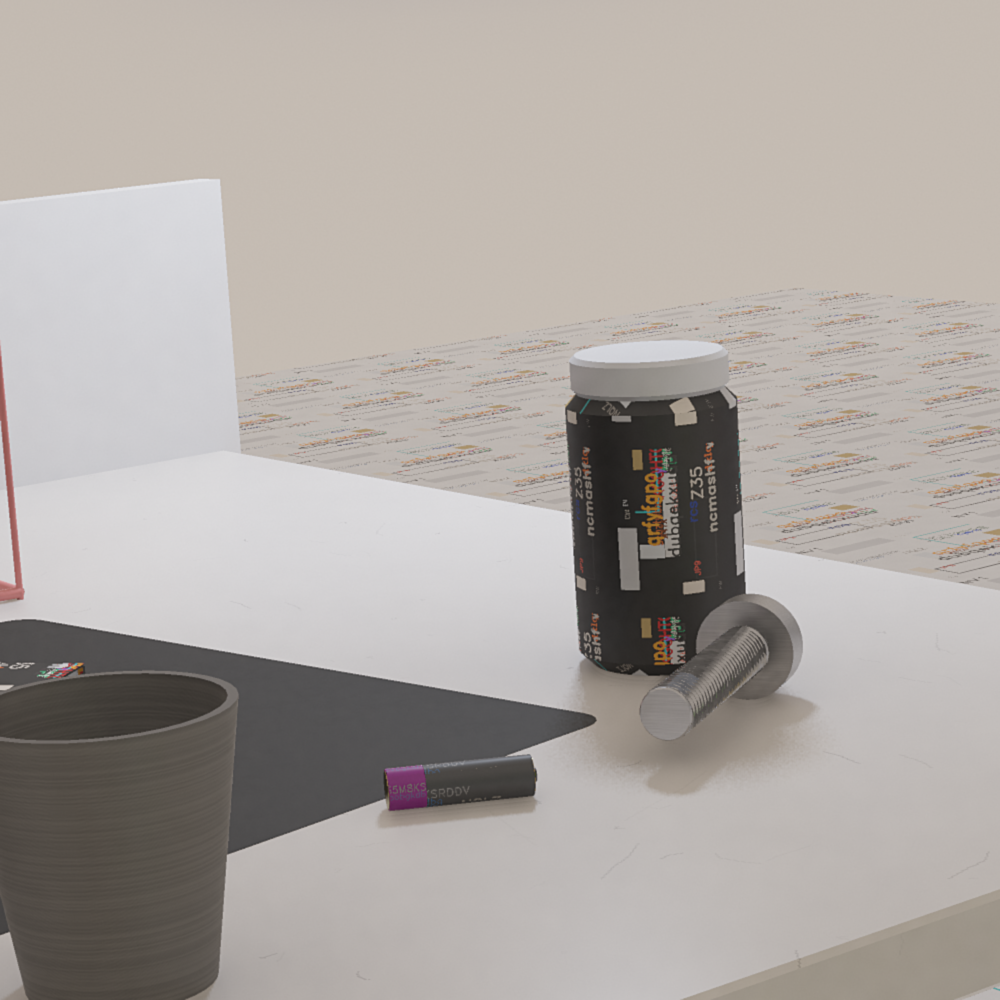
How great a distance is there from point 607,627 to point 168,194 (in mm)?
639

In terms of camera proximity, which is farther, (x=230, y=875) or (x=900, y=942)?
(x=230, y=875)

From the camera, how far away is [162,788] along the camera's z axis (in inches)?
31.55

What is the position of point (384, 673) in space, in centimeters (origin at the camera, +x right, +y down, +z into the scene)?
(-4.6, 6.9, 118.4)

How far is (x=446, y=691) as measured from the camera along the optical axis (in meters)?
1.148

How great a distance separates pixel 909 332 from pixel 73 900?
576.6 centimetres

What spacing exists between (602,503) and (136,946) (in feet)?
1.242

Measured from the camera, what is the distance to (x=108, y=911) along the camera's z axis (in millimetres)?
807

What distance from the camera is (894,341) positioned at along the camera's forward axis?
6.339m

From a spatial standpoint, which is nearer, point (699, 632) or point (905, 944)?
point (905, 944)

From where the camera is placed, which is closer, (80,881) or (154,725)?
(80,881)

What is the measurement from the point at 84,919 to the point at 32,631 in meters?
0.501

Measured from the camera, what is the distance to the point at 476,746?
106.7 centimetres

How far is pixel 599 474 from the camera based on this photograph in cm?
114.0

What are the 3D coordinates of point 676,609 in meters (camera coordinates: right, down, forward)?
(0.068, 0.042, 1.142)

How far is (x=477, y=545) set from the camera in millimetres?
1424

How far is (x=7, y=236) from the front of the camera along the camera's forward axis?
5.388 ft
